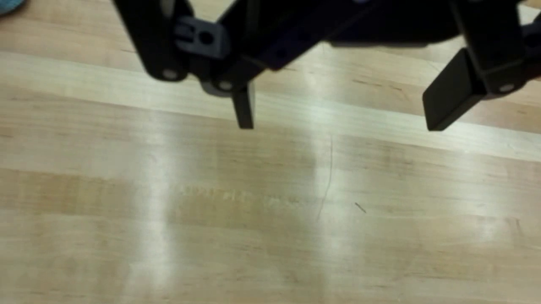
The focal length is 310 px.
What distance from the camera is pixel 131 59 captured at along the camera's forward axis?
0.690ft
